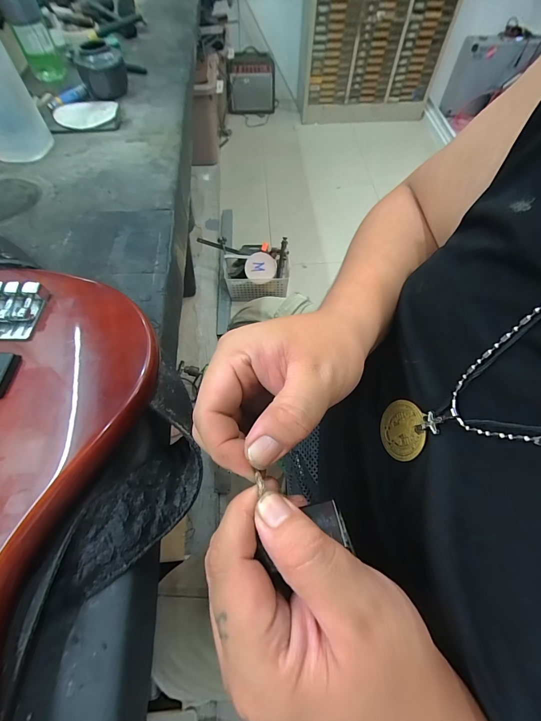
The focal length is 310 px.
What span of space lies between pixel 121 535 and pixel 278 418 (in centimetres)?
18.3

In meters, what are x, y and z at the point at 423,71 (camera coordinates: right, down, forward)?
(0.941, -1.774, 1.914)

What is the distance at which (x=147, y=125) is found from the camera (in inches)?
22.82

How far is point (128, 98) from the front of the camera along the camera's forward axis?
62.8 cm

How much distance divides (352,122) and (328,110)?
0.190 metres

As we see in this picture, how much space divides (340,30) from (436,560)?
2593 mm

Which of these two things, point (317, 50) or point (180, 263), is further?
point (317, 50)

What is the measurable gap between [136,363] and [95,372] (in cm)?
3.2

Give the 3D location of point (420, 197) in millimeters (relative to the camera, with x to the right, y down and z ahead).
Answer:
(154, -167, 320)

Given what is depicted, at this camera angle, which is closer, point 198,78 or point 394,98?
point 198,78

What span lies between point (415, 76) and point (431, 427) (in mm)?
2631

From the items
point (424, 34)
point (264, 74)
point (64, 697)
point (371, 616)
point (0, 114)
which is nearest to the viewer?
point (371, 616)

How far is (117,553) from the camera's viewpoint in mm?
240

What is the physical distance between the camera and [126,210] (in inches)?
17.81

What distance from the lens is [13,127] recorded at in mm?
500

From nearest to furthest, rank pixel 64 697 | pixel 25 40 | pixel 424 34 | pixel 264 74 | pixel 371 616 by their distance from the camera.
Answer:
pixel 371 616 → pixel 64 697 → pixel 25 40 → pixel 424 34 → pixel 264 74

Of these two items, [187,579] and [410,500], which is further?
[187,579]

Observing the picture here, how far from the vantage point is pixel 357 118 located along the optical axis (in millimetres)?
2076

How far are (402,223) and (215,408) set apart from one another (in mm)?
260

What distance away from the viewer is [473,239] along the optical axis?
0.658ft

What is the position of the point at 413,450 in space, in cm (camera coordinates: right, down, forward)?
(10.1, 6.4, 22.0)

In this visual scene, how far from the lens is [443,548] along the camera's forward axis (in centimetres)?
17.5

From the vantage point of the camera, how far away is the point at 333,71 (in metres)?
1.918
